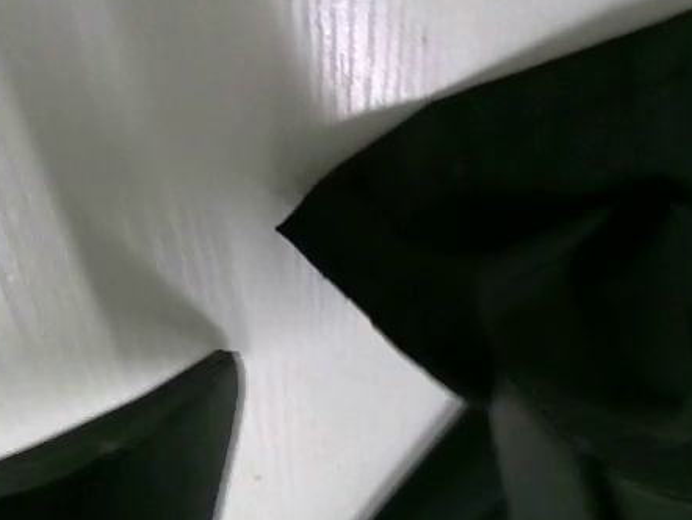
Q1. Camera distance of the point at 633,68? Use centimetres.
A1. I'd say 14.0 cm.

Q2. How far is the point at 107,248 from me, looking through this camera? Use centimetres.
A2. Around 12.5 cm.

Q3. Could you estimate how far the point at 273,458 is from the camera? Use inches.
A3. Around 7.1 in.

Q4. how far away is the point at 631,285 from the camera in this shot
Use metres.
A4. 0.159 m from the camera.

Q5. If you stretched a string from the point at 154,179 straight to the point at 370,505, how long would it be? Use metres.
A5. Roughly 0.144 m in a straight line.

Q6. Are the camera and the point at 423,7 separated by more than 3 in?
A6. yes

